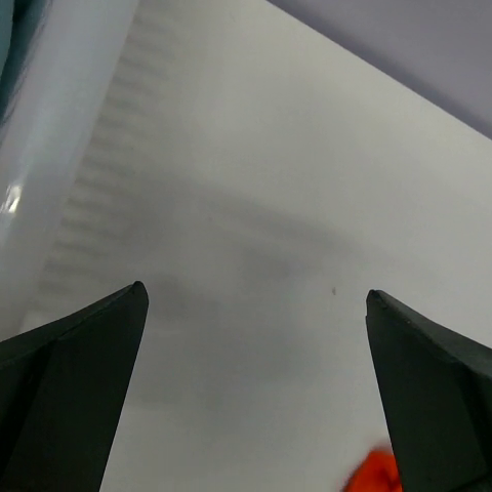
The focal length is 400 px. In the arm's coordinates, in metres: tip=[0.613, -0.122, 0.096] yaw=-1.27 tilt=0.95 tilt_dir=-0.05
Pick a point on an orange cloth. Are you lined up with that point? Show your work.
Orange cloth: pixel (376, 476)
Where the gripper would land if lowered vertically: (201, 278)
Error right in the picture: about 0.122 m
Error up in the picture: about -0.139 m
Picture right, in the arm's axes = (cos(yaw), sin(yaw)) = (cos(-1.27), sin(-1.27)) = (0.296, -0.955)
Picture up, in the arm's axes = (-sin(yaw), cos(yaw)) = (0.955, 0.296)
Move = error right * picture right + error up * picture up = 0.122 * (0.296, -0.955) + (-0.139) * (0.955, 0.296) = (-0.097, -0.158) m
Goal = tip + move = (0.613, -0.122) + (-0.097, -0.158) = (0.516, -0.280) m
Distance to move = sqrt((-0.097)^2 + (-0.158)^2) = 0.185 m
Lined up (within 0.02 m)? 0.185 >= 0.02, so no
